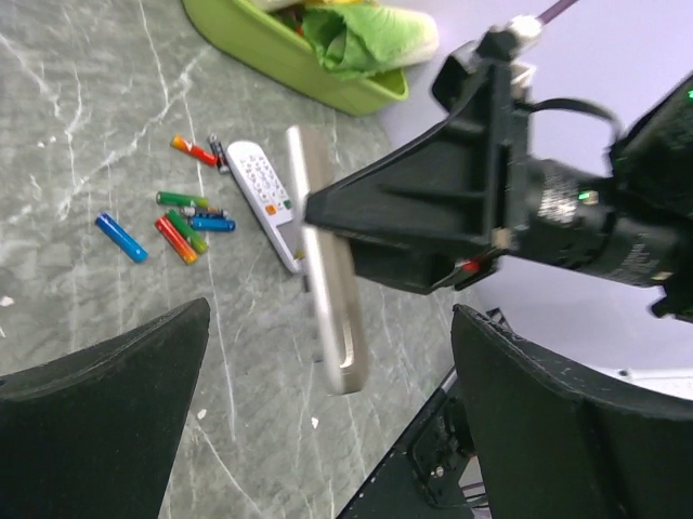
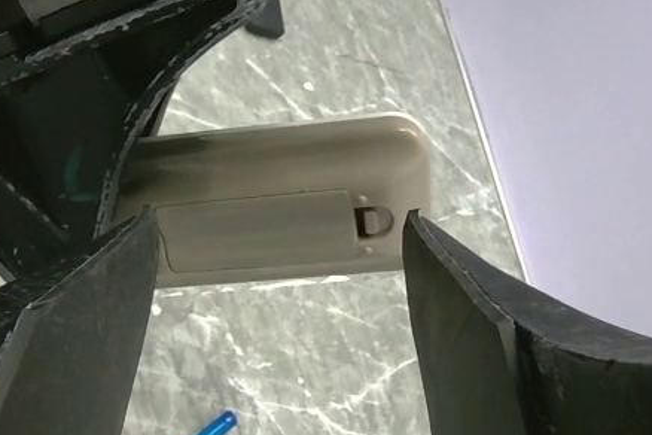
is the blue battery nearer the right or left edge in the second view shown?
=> left
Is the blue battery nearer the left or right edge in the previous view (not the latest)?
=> left
